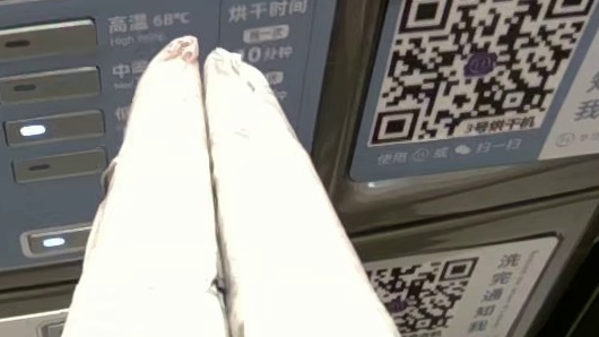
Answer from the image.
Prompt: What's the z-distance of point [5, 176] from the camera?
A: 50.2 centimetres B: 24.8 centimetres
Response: B

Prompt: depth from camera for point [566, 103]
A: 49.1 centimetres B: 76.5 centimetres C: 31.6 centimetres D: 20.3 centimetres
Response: C

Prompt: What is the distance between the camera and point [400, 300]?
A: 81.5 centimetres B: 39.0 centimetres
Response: B

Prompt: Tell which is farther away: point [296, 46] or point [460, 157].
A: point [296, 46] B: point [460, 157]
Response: B

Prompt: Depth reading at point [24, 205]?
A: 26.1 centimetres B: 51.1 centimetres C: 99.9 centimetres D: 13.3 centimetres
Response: A

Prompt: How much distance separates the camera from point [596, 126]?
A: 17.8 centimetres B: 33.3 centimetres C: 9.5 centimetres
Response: B

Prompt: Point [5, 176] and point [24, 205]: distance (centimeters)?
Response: 1.7 centimetres

